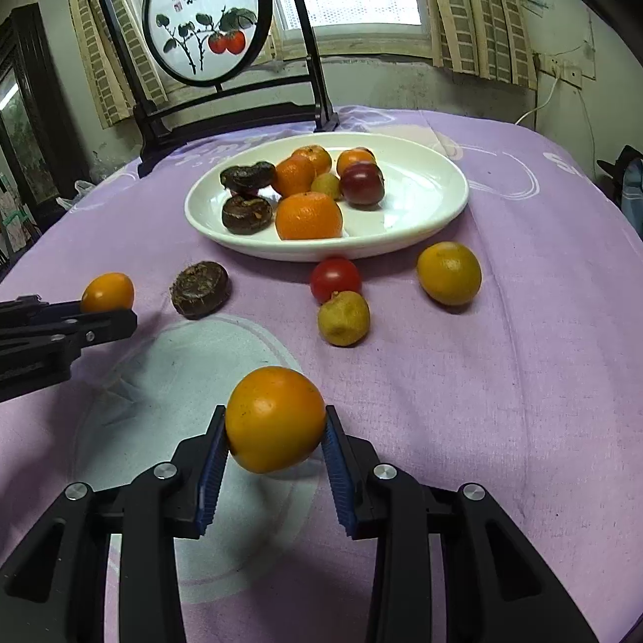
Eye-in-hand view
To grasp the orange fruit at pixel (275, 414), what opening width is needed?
3.6 cm
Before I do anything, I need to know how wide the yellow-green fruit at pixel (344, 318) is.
2.7 cm
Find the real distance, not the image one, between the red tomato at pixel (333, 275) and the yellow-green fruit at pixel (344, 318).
3.1 cm
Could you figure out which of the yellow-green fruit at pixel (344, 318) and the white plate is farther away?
The white plate
